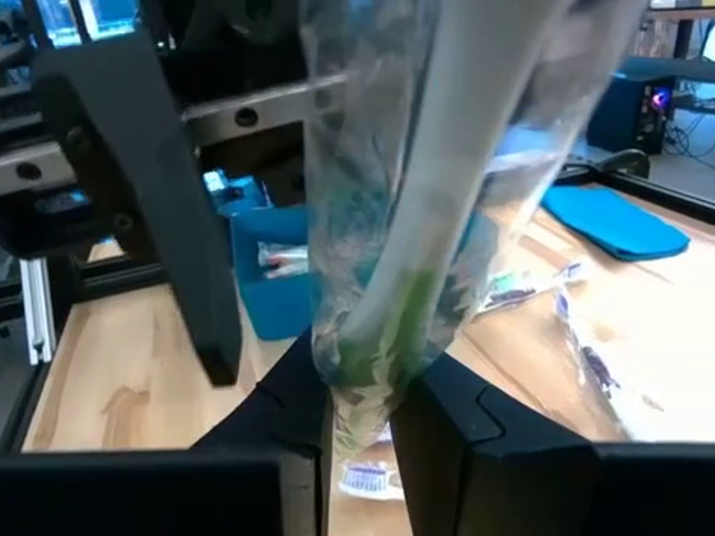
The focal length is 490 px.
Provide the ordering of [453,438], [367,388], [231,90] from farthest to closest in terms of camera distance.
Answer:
[231,90] > [367,388] > [453,438]

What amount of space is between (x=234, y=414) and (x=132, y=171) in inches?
2.14

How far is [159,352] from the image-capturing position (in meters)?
0.456

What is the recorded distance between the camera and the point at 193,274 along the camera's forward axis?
0.080 metres

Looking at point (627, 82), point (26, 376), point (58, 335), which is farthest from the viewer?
point (627, 82)

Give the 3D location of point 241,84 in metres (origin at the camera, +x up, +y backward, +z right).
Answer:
(0.050, -0.131, -0.031)

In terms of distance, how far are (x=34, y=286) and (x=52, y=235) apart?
16.01 inches

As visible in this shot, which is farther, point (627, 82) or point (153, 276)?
point (627, 82)

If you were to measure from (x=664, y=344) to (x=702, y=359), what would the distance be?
1.04 inches

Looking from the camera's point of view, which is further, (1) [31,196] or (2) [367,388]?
(1) [31,196]

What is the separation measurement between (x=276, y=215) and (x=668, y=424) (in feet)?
1.361

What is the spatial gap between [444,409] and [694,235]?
2.014 ft

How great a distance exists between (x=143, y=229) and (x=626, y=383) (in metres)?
0.367

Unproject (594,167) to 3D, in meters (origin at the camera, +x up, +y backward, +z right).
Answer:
(0.143, -0.722, 0.334)

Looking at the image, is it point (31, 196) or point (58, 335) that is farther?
point (58, 335)

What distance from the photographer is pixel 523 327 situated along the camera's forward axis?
44.4 centimetres

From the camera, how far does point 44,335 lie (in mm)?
466

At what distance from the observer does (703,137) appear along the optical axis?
3.212 metres

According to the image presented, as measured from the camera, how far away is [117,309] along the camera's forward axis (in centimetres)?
53.4

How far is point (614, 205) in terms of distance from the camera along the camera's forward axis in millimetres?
641

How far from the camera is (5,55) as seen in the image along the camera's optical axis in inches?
4.41

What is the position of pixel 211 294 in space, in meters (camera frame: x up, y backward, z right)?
(-0.004, -0.079, -0.024)

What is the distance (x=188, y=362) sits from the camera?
438 millimetres
